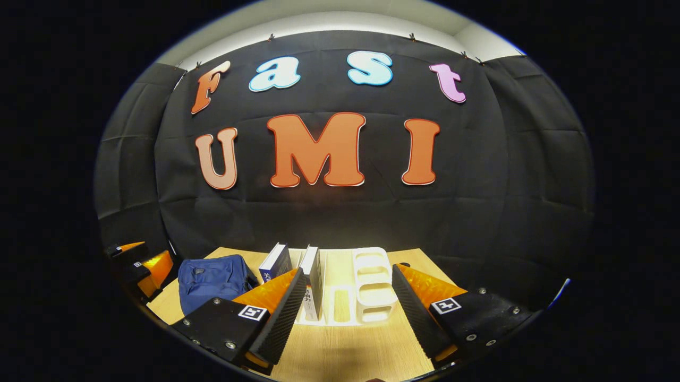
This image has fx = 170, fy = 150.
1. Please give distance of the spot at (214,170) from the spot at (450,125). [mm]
About 1063 mm.
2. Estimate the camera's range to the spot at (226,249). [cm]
About 74 cm.
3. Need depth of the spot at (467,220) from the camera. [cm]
About 70 cm.
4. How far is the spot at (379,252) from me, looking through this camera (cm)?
About 49 cm.
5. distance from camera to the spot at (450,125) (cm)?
About 58 cm.
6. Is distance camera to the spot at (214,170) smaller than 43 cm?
No.
